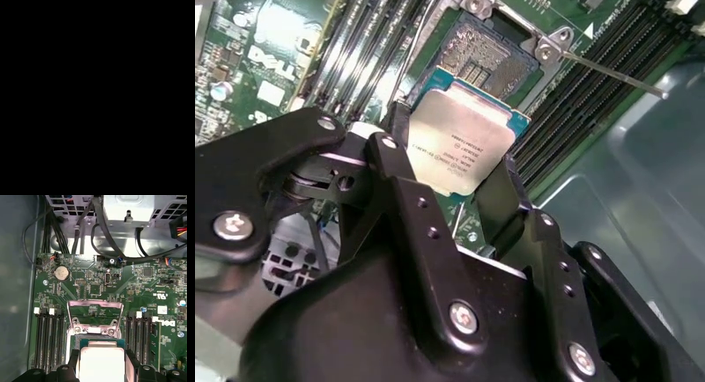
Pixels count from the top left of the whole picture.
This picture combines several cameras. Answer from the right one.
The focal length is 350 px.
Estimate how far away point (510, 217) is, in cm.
12.9
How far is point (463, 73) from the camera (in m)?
0.194
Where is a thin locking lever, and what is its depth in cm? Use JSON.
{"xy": [616, 74], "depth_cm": 19.2}
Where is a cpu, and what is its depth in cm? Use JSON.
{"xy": [463, 144], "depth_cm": 14.5}
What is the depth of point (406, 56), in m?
0.189
